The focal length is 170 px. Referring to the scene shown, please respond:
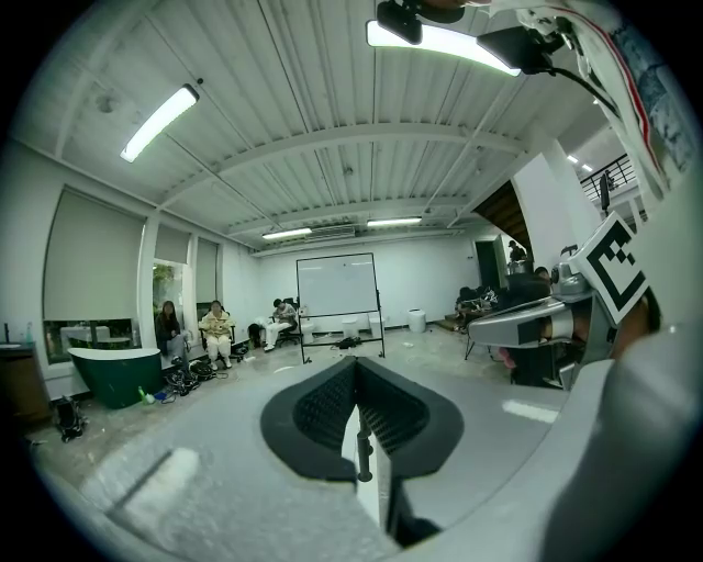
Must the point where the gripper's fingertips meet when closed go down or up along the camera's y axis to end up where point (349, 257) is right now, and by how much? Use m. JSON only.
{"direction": "up", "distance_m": 0.352}

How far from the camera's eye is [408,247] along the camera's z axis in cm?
433.2

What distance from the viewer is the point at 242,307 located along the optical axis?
3.739 metres

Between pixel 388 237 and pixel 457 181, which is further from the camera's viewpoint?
pixel 388 237

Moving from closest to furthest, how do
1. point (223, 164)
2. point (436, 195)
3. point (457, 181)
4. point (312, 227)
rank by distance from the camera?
1. point (223, 164)
2. point (457, 181)
3. point (436, 195)
4. point (312, 227)

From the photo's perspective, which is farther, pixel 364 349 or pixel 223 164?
pixel 364 349

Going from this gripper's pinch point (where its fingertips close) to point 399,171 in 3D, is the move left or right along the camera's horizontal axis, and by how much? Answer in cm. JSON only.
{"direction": "right", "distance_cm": 68.7}

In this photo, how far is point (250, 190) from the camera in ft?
7.388

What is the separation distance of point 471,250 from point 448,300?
1.618 m

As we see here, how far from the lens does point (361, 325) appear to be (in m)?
4.252

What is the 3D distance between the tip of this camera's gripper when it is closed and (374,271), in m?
2.354

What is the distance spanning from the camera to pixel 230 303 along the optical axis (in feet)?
11.105

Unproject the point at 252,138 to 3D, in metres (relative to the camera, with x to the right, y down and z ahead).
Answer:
(-1.117, -1.533, 1.340)

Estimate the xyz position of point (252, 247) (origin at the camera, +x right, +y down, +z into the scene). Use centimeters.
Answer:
(-284.5, -84.0, 420.9)

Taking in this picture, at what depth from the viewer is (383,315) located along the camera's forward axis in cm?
423.3

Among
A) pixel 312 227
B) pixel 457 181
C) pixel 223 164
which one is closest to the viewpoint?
pixel 223 164

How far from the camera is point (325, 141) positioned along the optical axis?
1.397 m

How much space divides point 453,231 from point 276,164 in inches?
165.57

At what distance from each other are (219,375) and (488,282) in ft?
21.218

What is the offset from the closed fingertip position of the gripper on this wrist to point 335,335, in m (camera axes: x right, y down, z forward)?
(-0.473, 1.462, 4.064)

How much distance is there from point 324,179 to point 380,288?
2912 mm

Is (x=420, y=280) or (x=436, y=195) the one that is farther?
(x=420, y=280)

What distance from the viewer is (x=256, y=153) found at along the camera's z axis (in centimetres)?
145.3

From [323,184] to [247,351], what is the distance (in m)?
3.603

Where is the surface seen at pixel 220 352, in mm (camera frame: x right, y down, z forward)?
(-2222, 1266, 2192)

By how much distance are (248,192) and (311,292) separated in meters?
1.955

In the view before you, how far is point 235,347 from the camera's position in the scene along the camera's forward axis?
3.084m
